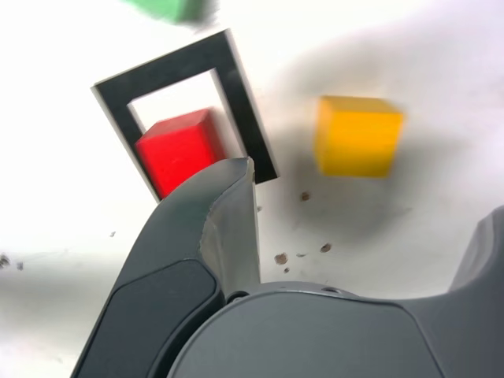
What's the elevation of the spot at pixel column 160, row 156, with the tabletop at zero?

Its height is 4.0 cm.

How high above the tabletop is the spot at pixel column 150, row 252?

Its height is 14.8 cm.

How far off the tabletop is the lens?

It's 20.9 cm up.

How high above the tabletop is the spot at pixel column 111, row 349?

It's 17.3 cm up.

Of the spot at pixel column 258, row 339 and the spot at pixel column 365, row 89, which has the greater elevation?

The spot at pixel column 258, row 339 is higher.

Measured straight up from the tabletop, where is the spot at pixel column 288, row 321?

It's 17.2 cm up.

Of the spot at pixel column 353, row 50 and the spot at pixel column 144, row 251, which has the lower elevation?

The spot at pixel column 353, row 50 is lower.

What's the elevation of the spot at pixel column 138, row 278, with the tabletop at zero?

It's 15.6 cm up.

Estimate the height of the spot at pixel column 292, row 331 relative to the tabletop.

Its height is 17.4 cm.

